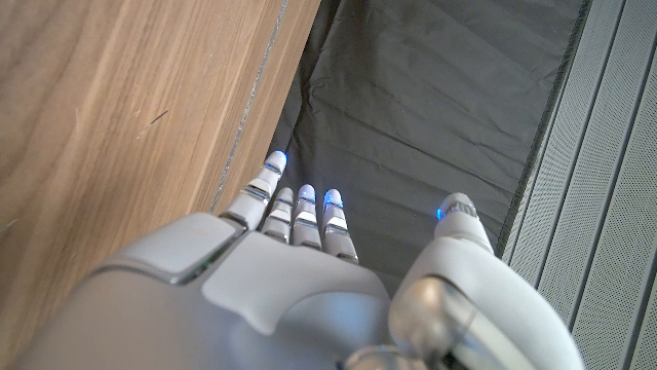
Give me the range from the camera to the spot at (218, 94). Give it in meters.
0.284 m

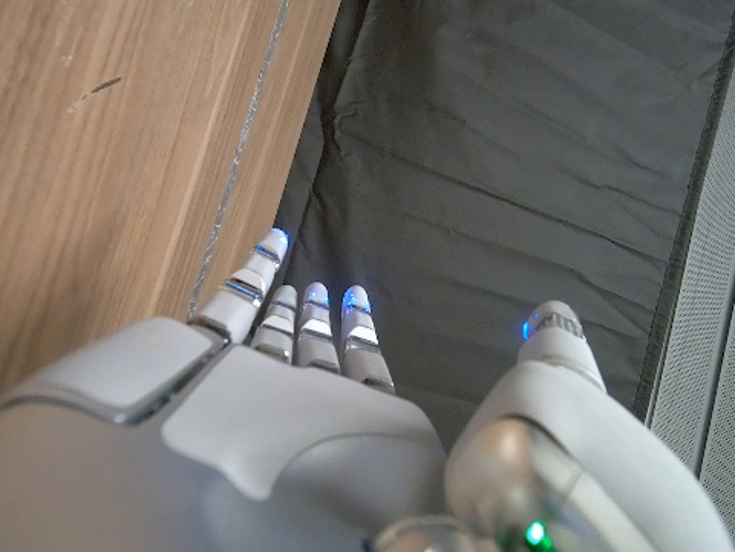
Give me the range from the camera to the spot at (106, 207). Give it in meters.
0.190 m

